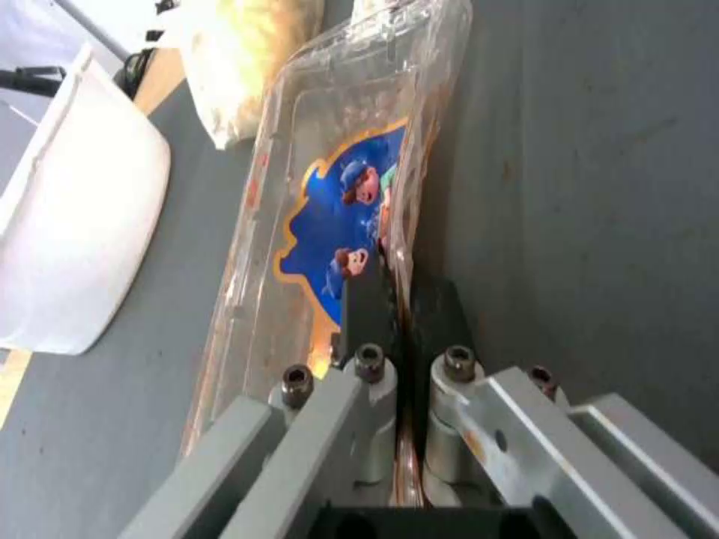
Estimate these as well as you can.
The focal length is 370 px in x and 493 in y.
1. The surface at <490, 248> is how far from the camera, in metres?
~0.124 metres
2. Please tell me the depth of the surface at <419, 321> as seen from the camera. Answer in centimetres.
~10.7 centimetres
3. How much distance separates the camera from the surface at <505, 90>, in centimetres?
~14.0 centimetres
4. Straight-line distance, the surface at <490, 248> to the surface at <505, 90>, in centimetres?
~5.0 centimetres
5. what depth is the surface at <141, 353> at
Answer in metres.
~0.250 metres
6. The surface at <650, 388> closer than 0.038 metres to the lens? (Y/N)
N
